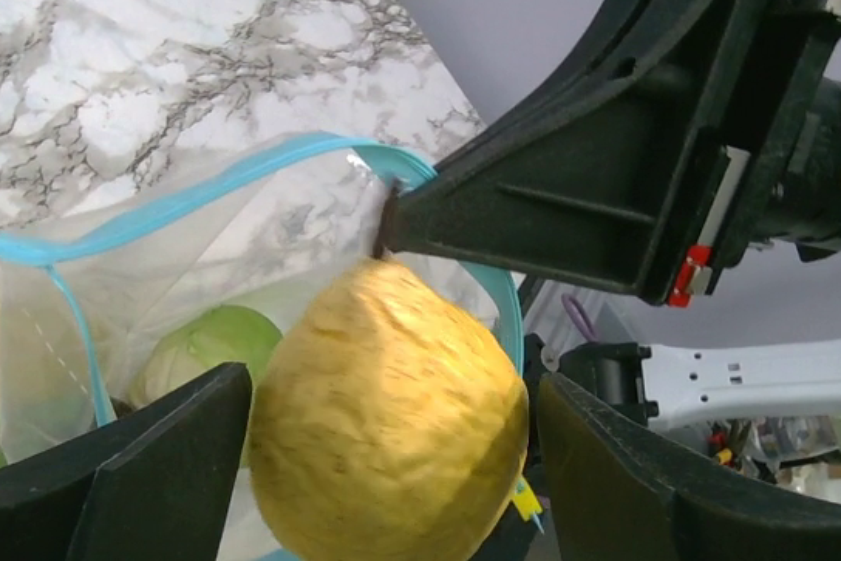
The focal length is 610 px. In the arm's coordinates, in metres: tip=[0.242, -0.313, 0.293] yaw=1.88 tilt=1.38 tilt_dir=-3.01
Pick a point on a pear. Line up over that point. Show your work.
Pear: pixel (387, 428)
Going straight down, the gripper lands at: (387, 388)
Offset right in the picture ≈ -0.012 m
Offset up in the picture ≈ -0.015 m
Picture right, in the arm's axes = (cos(yaw), sin(yaw)) = (cos(1.88), sin(1.88)) = (-0.304, 0.953)
Picture up, in the arm's axes = (-sin(yaw), cos(yaw)) = (-0.953, -0.304)
Move = offset right × picture right + offset up × picture up = -0.012 × (-0.304, 0.953) + (-0.015) × (-0.953, -0.304) = (0.018, -0.007) m
New position = tip + move = (0.242, -0.313) + (0.018, -0.007) = (0.260, -0.320) m
Length of the move = √(0.018² + (-0.007)²) = 0.019 m
Already lined up (within 0.02 m)? 0.019 < 0.02, so yes
